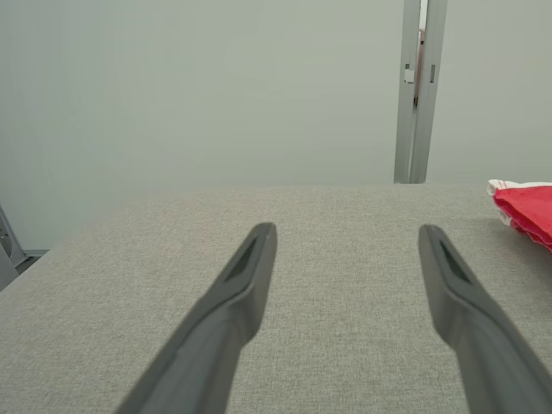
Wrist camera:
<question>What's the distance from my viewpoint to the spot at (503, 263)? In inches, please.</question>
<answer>11.9</answer>
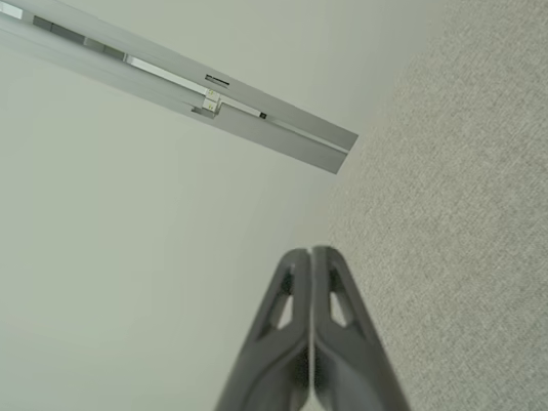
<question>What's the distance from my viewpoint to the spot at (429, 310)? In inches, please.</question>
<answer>10.0</answer>
